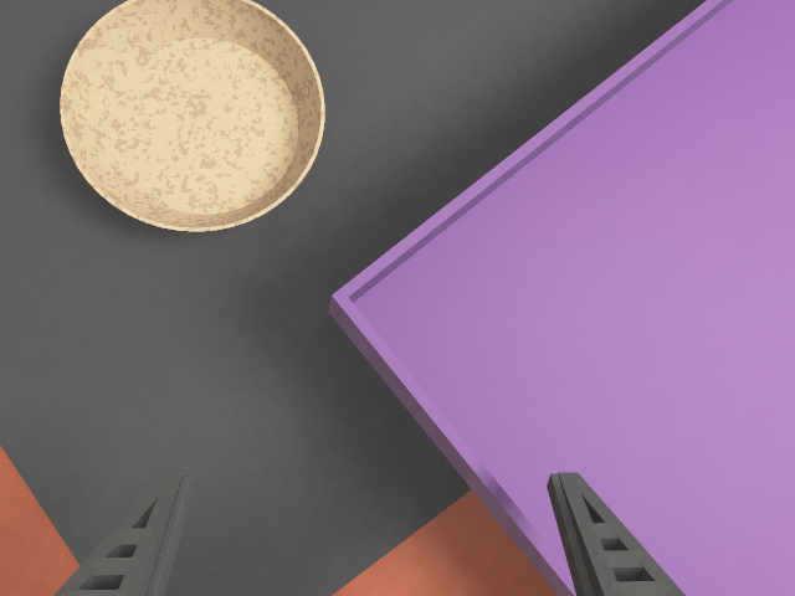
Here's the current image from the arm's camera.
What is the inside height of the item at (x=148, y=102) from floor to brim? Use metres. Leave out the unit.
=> 0.012
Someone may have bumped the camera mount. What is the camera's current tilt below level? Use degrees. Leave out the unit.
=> 80
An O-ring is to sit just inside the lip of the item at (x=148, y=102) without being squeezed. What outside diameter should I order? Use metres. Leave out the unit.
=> 0.067
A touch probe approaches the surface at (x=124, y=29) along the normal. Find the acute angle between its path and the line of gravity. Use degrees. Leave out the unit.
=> 62
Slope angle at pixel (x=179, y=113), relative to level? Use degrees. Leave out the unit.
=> 0
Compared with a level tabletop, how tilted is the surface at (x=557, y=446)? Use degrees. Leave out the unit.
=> 0
